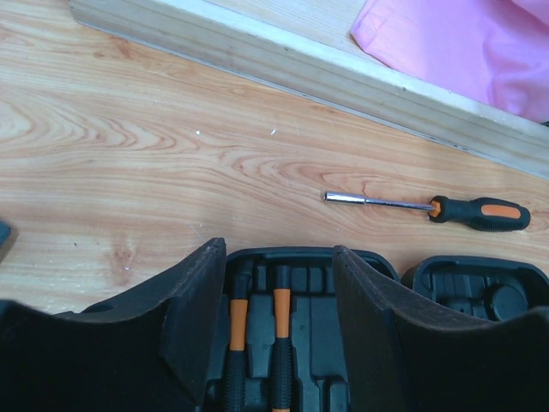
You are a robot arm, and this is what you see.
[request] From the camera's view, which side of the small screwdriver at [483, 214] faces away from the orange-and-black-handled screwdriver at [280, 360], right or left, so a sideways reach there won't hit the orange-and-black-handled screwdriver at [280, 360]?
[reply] right
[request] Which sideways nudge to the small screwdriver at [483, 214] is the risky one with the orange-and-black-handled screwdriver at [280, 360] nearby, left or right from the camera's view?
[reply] left
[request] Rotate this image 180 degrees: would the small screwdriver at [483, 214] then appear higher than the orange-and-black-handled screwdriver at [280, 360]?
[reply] no
